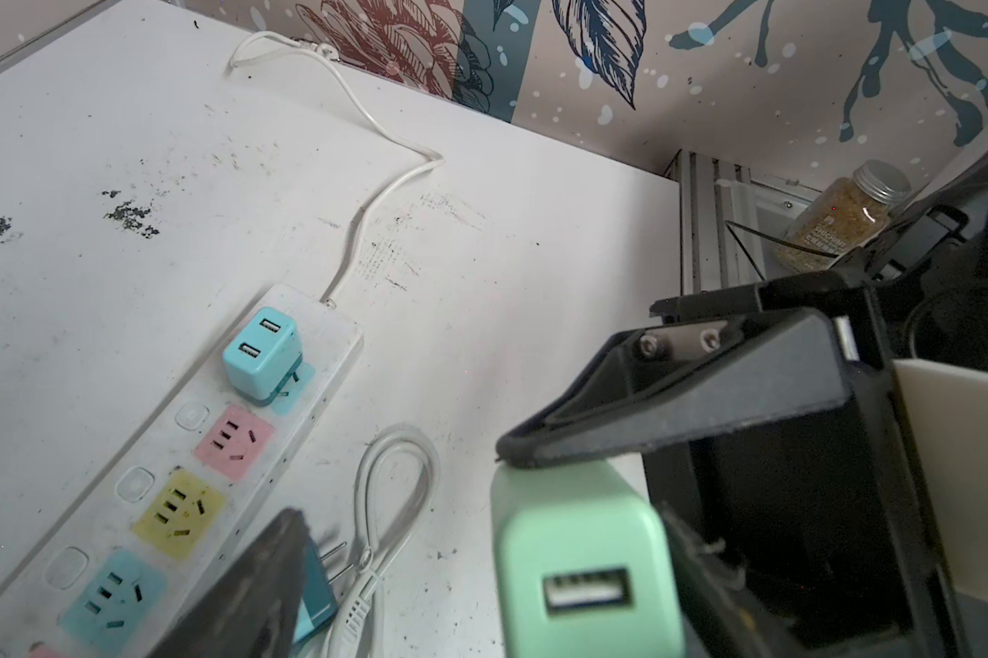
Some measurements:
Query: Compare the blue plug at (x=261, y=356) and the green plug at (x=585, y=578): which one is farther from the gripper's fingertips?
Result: the blue plug
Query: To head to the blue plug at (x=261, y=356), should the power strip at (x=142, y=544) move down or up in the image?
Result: up
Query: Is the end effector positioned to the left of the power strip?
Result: no
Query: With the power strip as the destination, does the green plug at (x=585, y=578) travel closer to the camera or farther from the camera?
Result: farther
